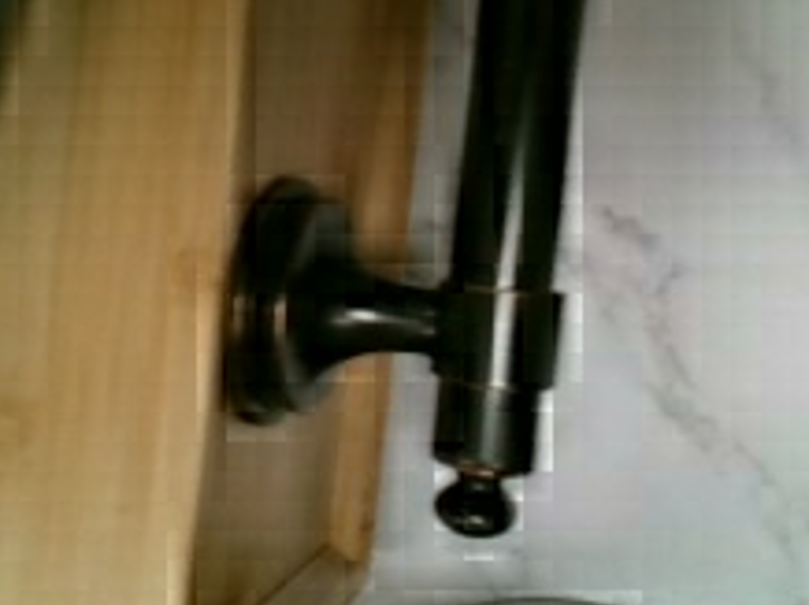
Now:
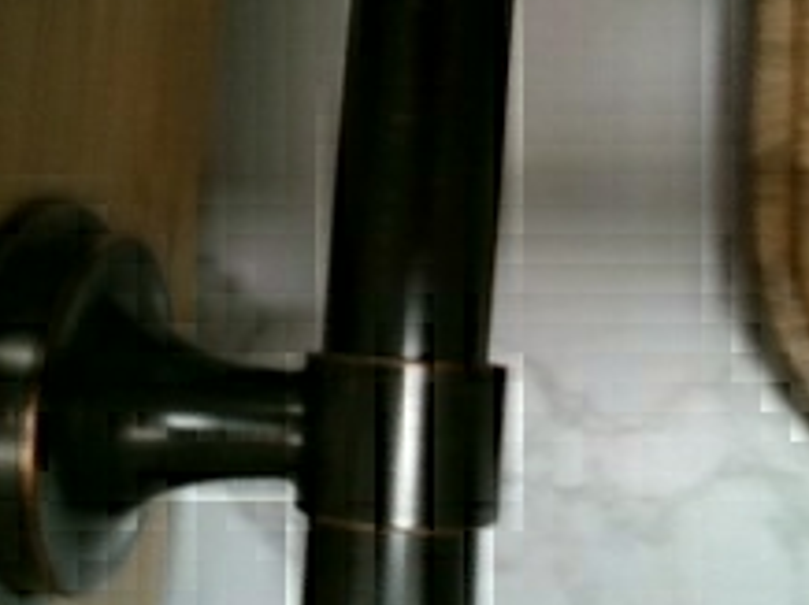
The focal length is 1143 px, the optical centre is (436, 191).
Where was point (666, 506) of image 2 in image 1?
out of view
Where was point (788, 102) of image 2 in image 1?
out of view
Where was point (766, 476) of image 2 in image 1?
out of view
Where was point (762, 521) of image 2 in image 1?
out of view
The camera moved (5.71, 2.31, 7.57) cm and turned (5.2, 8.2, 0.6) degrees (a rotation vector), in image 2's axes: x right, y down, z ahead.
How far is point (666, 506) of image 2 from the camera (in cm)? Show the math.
In image 1: out of view, so can't triangulate
Estimated depth ≈ 21.7 cm
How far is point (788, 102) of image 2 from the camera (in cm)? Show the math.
In image 1: out of view, so can't triangulate
Estimated depth ≈ 20.8 cm
